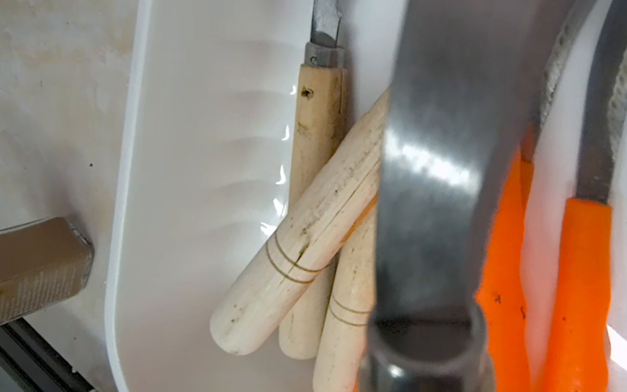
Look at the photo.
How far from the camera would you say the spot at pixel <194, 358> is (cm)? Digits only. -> 25.6
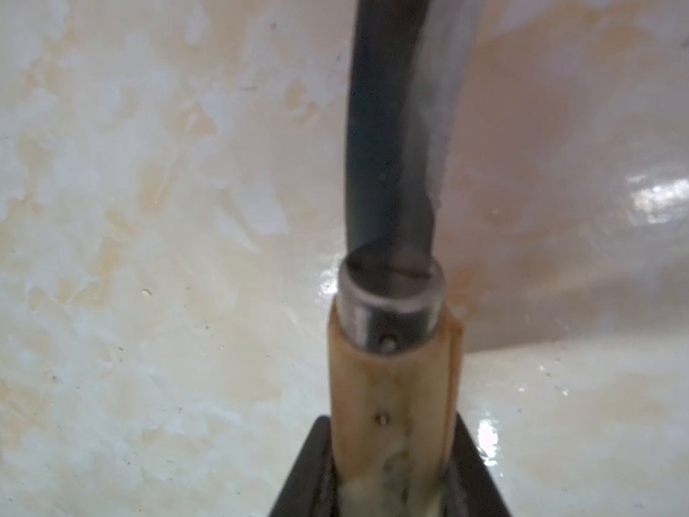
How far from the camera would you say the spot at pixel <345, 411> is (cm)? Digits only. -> 7.1
